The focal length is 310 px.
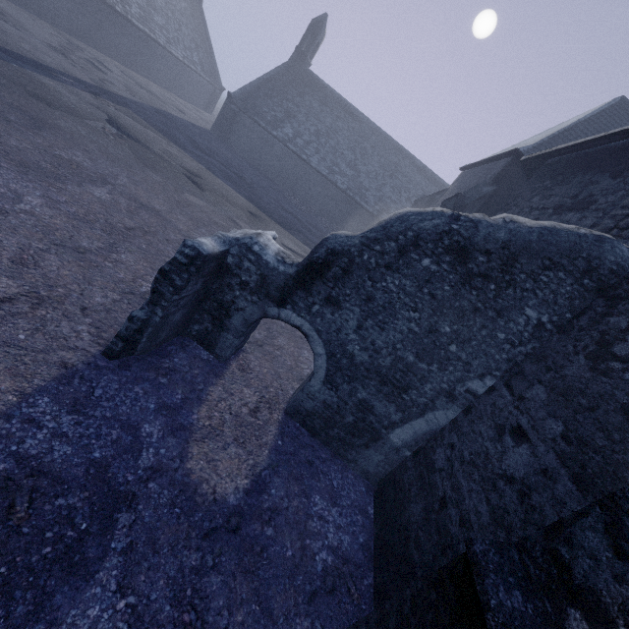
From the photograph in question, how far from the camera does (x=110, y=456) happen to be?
10.1 feet

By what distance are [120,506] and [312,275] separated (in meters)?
3.24

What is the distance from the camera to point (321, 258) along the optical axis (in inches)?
167

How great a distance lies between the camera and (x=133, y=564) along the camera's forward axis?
2.57m

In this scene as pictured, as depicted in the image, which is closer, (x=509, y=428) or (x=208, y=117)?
(x=509, y=428)

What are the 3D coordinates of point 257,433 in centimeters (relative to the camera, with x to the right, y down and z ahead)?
(-81, 168, 441)

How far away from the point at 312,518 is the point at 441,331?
2.90 m

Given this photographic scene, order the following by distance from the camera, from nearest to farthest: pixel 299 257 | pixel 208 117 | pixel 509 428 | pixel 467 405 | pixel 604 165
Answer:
pixel 509 428
pixel 467 405
pixel 604 165
pixel 299 257
pixel 208 117

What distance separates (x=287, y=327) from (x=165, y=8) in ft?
117

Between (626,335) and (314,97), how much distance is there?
32.0m

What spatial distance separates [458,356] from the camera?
4223 mm

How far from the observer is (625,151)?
20.6ft

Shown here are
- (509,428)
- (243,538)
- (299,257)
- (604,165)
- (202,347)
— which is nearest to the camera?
(243,538)

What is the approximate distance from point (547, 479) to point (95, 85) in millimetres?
20279

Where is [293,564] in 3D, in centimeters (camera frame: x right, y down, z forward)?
(-23, 266, 335)

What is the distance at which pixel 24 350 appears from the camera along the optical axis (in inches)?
132

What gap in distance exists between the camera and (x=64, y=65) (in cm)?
1343

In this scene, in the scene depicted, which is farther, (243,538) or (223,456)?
(223,456)

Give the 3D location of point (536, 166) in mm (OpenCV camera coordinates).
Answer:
(6964, -4648, 9883)

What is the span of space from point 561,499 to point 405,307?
96.2 inches

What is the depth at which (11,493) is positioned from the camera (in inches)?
96.4

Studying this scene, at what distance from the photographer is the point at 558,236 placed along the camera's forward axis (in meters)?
3.68

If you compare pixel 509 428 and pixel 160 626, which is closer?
pixel 160 626
